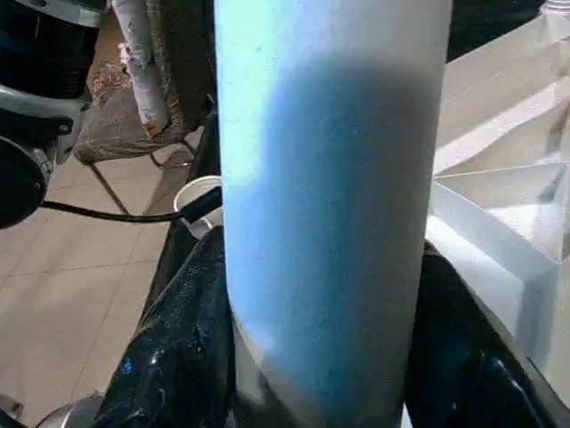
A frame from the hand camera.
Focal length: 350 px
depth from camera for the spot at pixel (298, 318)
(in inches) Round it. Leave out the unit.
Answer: 3
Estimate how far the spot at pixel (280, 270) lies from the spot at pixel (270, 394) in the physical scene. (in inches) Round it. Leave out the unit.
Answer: 1
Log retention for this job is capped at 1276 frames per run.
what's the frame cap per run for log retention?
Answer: It's capped at 1276 frames per run.
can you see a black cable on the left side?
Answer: Yes, there's one.
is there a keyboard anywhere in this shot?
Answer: No, no keyboard in view.
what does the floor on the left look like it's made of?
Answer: It looks like light-coloured tile.
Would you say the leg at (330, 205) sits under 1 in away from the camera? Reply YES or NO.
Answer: NO
